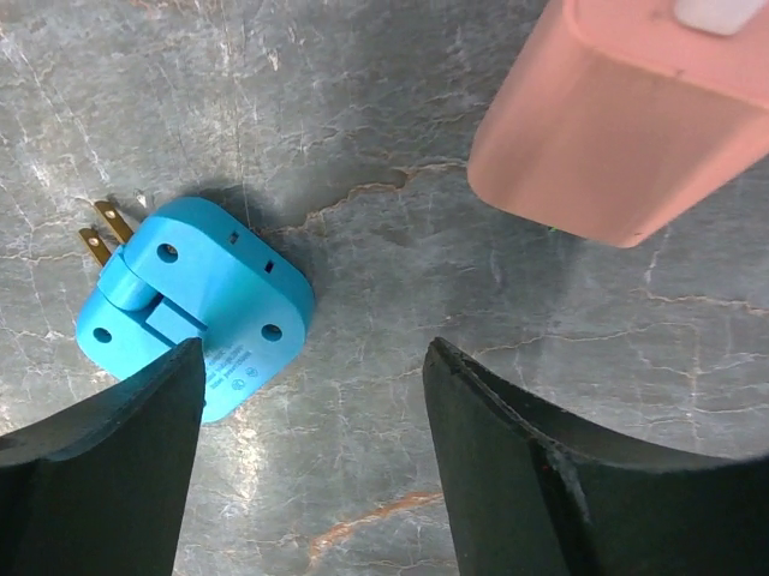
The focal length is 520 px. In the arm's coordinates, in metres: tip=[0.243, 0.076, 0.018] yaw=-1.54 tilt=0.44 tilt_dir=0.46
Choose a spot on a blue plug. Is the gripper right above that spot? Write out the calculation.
Blue plug: at (196, 282)
Spot straight below the gripper: (323, 322)
Offset right in the picture ≈ -0.031 m
Offset up in the picture ≈ 0.020 m
Picture right, in the arm's axes = (cos(yaw), sin(yaw)) = (cos(-1.54), sin(-1.54)) = (0.031, -1.000)
Picture up, in the arm's axes = (-sin(yaw), cos(yaw)) = (1.000, 0.031)
Move = offset right × picture right + offset up × picture up = -0.031 × (0.031, -1.000) + 0.020 × (1.000, 0.031) = (0.019, 0.032) m
New position = tip + move = (0.243, 0.076) + (0.019, 0.032) = (0.262, 0.108) m
Length of the move = √(0.019² + 0.032²) = 0.037 m
Lined up (within 0.02 m)? 0.037 ≥ 0.02, so no
